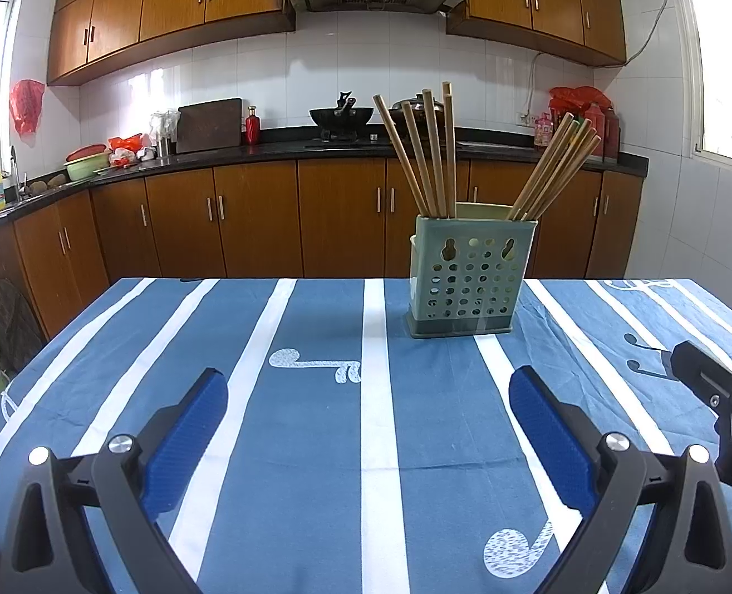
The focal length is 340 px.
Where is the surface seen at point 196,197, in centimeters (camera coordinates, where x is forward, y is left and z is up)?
(138.1, 77.6, 44.7)

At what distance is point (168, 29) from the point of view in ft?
3.688

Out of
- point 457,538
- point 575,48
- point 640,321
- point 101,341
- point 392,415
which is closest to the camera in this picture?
point 457,538

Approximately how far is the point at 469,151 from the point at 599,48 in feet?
4.050

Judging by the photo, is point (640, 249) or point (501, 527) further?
point (640, 249)

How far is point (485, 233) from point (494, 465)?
0.225 metres

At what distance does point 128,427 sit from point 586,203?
197.7 cm

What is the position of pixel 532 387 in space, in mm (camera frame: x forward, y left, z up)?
(97, -53, -29)

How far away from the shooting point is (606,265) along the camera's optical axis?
168.0 centimetres

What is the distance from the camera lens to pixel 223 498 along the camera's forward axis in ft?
0.672

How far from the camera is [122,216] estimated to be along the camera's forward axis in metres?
1.380

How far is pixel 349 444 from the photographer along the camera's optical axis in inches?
10.27

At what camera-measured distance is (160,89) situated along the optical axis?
157.3 cm

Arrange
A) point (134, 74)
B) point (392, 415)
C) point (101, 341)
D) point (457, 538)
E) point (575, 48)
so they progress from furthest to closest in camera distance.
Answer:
point (134, 74) → point (575, 48) → point (101, 341) → point (392, 415) → point (457, 538)

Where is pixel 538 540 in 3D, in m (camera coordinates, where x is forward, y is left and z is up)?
(0.169, -0.117, -0.170)

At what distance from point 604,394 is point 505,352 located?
0.127 metres

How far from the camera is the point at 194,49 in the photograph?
148.4 cm

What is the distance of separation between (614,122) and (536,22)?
775 mm

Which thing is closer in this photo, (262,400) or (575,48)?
(262,400)

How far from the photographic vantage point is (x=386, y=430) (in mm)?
275

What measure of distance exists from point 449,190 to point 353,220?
4.025ft

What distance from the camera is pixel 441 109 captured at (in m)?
1.466

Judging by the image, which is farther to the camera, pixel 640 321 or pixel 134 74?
pixel 134 74
